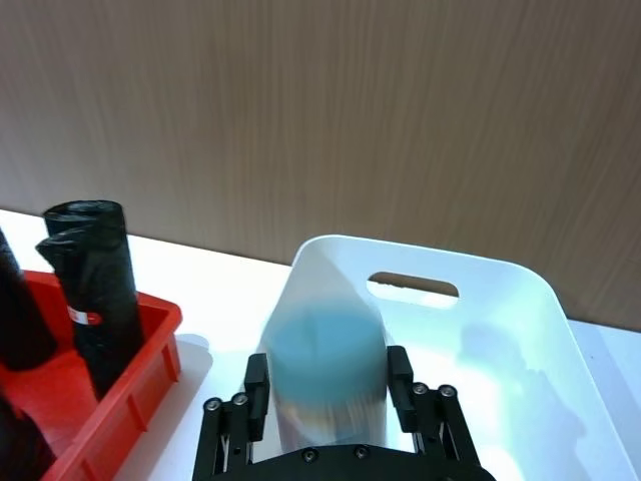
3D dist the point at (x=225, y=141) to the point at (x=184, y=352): 22 centimetres
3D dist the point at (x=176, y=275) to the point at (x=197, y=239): 6 centimetres
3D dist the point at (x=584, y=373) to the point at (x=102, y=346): 32 centimetres
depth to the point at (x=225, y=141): 41 centimetres
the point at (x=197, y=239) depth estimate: 50 centimetres
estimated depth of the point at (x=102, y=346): 28 centimetres
